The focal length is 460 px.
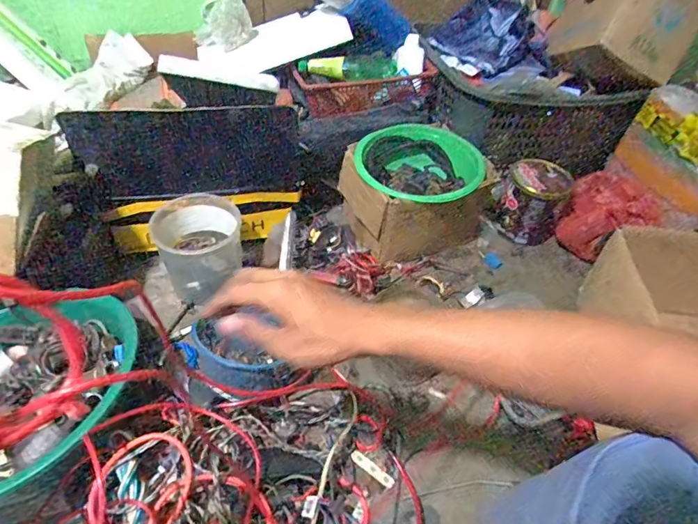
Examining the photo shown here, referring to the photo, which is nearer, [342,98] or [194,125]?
[194,125]

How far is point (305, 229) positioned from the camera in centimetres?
99.9

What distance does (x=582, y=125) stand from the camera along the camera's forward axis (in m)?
1.045

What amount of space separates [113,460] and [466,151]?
83.9cm

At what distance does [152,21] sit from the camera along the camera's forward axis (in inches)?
40.33

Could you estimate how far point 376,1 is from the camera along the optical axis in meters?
0.946

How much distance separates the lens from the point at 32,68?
0.902 meters

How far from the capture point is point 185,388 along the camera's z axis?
0.754 m

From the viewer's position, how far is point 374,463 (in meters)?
0.737

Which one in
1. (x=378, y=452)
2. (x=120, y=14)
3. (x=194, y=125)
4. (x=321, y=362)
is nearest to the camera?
(x=321, y=362)

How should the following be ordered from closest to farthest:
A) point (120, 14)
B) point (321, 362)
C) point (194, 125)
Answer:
1. point (321, 362)
2. point (194, 125)
3. point (120, 14)

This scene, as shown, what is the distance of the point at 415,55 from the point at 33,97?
0.776 meters

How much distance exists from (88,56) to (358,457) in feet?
3.338

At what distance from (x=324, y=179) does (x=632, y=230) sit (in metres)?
0.615

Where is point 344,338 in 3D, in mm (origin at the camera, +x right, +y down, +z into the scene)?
(-4, 62, 378)

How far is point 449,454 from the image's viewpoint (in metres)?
0.761

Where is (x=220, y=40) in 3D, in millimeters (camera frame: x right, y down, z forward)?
(-265, -457, 962)

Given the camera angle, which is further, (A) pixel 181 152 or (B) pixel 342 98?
(B) pixel 342 98

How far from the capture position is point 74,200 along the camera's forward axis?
2.750 ft

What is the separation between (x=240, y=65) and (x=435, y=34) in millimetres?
473

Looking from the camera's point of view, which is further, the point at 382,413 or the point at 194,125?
the point at 194,125

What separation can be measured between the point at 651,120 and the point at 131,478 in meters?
1.118

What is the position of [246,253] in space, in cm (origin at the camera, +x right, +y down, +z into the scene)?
(-21.5, -1.7, 97.1)
